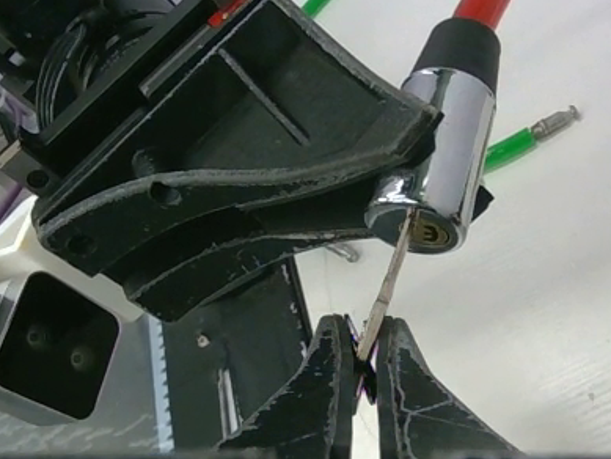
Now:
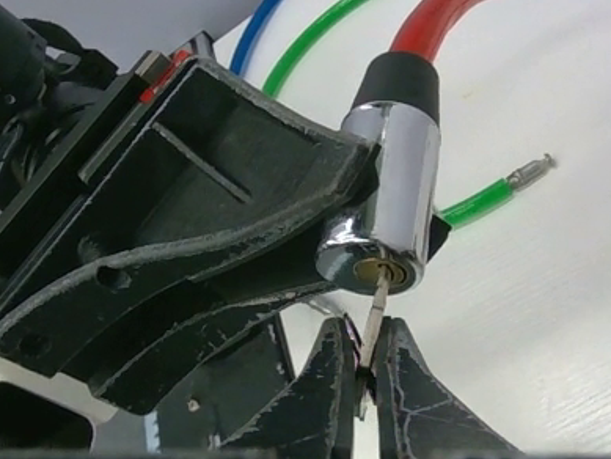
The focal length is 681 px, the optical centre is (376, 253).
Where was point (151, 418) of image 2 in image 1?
[161, 349]
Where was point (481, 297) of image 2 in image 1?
[500, 242]
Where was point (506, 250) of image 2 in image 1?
[527, 198]
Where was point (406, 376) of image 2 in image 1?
on the gripper
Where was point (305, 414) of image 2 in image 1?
on the gripper
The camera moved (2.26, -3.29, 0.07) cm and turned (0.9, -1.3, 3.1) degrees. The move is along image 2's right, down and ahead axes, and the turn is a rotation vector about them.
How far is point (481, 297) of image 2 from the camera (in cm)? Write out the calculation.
In image 1: (500, 242)
Lens distortion: small
Corrected for the turn = (500, 242) rotated by (-0.9, 1.3, -3.1) degrees = (516, 246)
Disparity in y = 246 - 297 = -51 px
Pixels from centre = 246 - 253 = -7 px
Depth = (focal length * move down - pixels from centre * move ahead) / disparity = (681 * (-3.29) - (-7) * 0.07) / (-51) = (-2240.49 - (-0.49)) / (-51) = -2240 / (-51) = 43.9 cm
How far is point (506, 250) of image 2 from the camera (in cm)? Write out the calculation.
In image 1: (527, 198)
Lens distortion: small
Corrected for the turn = (527, 198) rotated by (-0.9, 1.3, -3.1) degrees = (540, 200)
Disparity in y = 200 - 250 = -50 px
Pixels from centre = 200 - 253 = -53 px
Depth = (focal length * move down - pixels from centre * move ahead) / disparity = (681 * (-3.29) - (-53) * 0.07) / (-50) = (-2240.49 - (-3.71)) / (-50) = -2236.78 / (-50) = 44.7 cm
